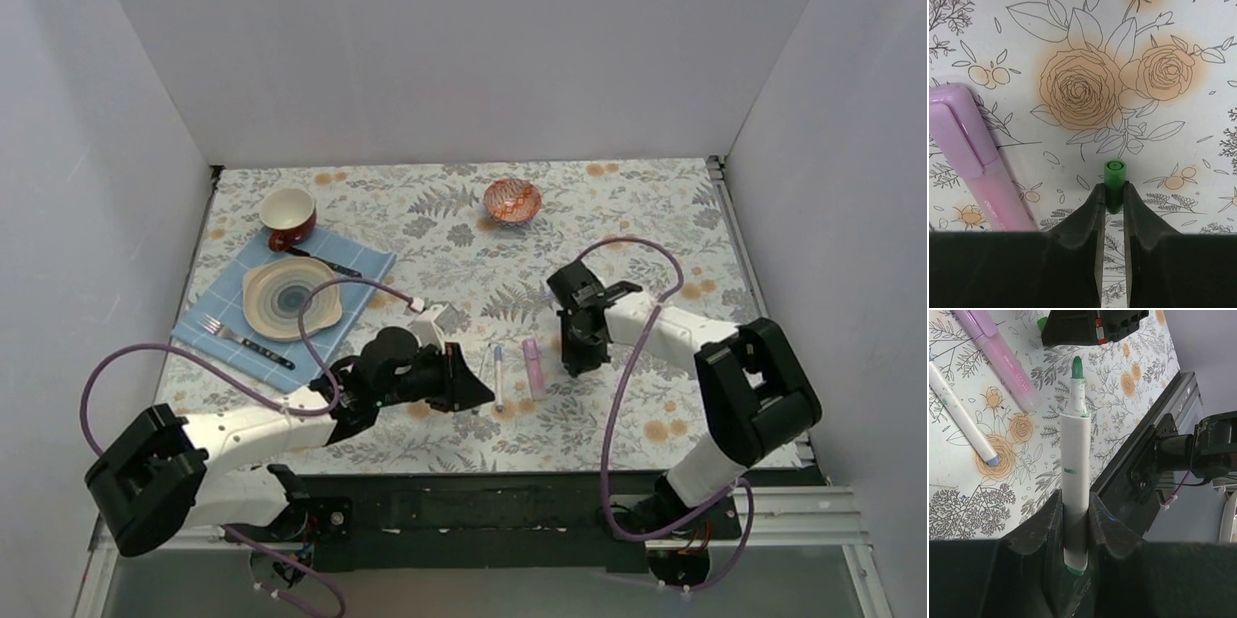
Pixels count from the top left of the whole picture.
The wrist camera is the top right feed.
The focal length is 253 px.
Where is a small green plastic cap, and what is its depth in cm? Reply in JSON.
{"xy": [1115, 176], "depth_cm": 13.5}
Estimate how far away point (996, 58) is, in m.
0.11
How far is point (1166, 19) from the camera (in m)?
0.11
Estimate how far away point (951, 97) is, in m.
0.11
